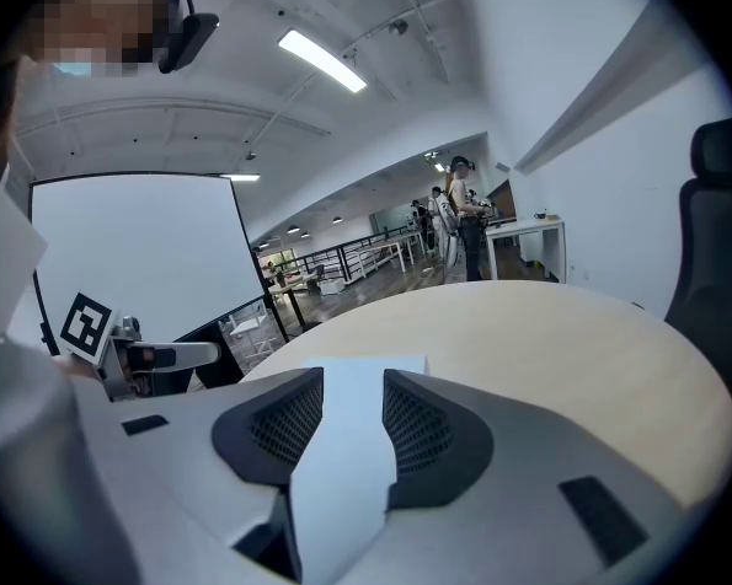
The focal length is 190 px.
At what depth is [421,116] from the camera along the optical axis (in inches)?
86.33

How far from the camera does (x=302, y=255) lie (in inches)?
199.75

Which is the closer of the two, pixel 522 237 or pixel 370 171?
pixel 522 237

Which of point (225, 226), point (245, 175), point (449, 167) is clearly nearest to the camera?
point (225, 226)

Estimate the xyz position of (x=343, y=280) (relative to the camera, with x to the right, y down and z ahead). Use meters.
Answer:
(-0.514, -0.271, 4.256)

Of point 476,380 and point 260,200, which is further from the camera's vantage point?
point 260,200

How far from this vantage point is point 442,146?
2321 millimetres

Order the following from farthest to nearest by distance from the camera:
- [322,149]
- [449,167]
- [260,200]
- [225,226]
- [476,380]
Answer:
1. [260,200]
2. [322,149]
3. [449,167]
4. [225,226]
5. [476,380]

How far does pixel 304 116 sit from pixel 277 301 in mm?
4292

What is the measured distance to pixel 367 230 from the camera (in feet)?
15.805

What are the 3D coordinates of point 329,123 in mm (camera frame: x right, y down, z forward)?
(-652, -3183, 2672)

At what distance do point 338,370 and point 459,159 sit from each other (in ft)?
7.361

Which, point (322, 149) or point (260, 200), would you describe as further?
point (260, 200)

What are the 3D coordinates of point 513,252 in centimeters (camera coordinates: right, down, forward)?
(294.2, -75.4, 312.8)

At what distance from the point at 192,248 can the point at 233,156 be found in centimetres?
375.2

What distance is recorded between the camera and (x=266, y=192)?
4.453 meters

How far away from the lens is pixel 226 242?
36.96 inches

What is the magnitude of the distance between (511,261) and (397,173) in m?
3.504

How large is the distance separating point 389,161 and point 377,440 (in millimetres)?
3565

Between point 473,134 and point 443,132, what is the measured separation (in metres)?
0.447

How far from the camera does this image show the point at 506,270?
247.7 centimetres

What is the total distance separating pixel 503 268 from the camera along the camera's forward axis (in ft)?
8.469

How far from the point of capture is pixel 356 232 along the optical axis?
4939mm
